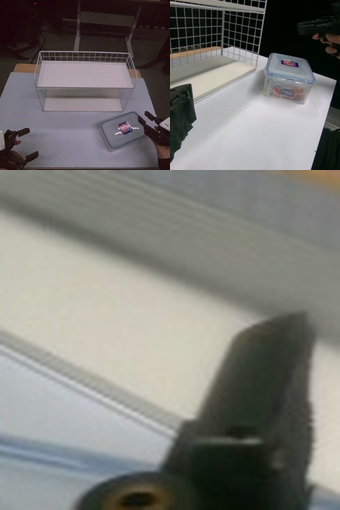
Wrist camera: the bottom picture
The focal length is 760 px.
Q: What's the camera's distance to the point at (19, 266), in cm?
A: Estimated at 41.2 cm.
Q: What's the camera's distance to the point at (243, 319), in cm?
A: Estimated at 36.9 cm.
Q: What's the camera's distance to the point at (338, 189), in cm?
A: Estimated at 49.4 cm.
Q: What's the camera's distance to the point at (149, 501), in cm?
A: Estimated at 7.2 cm.
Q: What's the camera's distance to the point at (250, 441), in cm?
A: Estimated at 7.3 cm.
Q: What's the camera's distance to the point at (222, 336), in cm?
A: Estimated at 35.8 cm.
